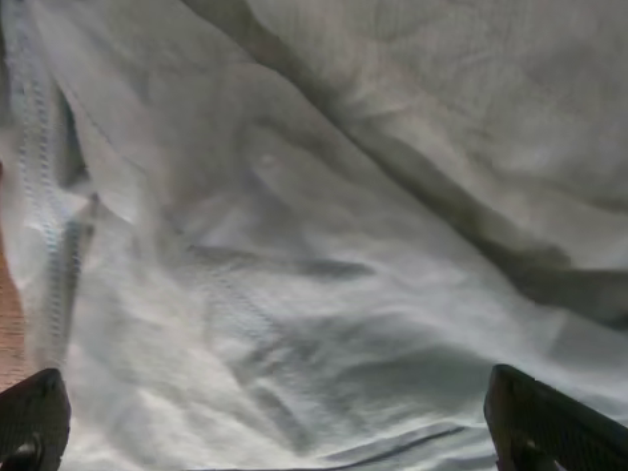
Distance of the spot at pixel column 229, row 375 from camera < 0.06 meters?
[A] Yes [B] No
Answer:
B
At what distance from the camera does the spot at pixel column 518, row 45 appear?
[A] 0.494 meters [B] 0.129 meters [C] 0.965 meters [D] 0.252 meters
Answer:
B
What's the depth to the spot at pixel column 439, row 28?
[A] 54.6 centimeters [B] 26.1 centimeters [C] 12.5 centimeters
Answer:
C
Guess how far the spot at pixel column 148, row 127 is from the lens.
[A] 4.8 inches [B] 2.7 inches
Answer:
A
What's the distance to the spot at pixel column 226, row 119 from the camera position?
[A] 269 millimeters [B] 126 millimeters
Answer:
B
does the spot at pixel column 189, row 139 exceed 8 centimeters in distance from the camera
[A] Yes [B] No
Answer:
A
